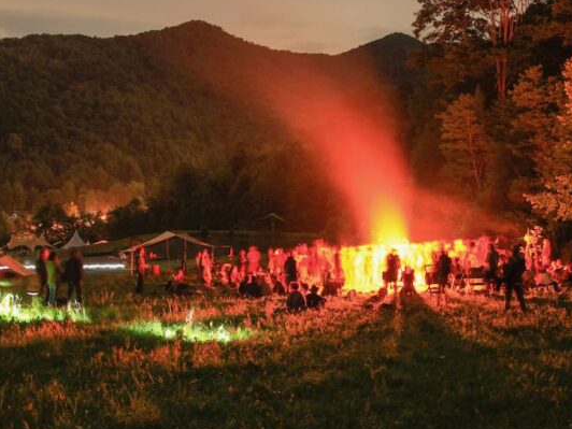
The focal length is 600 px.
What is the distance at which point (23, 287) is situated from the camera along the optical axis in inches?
1143

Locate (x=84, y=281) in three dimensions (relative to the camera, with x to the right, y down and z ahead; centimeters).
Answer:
(-1149, 380, 3293)

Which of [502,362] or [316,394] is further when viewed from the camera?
[502,362]

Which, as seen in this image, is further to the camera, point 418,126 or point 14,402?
point 418,126

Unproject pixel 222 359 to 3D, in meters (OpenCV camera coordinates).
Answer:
(-1.15, 2.59, 10.49)

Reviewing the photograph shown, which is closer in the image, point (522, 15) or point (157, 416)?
point (157, 416)

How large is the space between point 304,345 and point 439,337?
3053mm

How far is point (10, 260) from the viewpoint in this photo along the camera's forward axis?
37.1 meters

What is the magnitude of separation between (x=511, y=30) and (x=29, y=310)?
4162 centimetres

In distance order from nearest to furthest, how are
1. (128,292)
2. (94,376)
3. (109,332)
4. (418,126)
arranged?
(94,376)
(109,332)
(128,292)
(418,126)

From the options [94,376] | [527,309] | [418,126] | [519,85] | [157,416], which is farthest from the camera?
[418,126]

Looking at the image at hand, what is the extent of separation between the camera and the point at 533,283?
890 inches

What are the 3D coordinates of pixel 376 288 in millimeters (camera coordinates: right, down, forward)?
(3834, 3208, 26023)

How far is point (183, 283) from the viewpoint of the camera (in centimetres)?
2429

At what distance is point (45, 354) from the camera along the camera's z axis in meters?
11.0

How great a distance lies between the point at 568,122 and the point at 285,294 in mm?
14481

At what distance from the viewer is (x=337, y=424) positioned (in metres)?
7.34

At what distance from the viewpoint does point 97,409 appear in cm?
767

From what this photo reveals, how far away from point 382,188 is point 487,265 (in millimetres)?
49230

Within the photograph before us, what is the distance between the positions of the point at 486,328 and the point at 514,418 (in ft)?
20.8

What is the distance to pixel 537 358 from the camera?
421 inches

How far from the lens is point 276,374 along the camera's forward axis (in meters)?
9.61

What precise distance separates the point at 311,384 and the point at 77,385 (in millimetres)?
3599
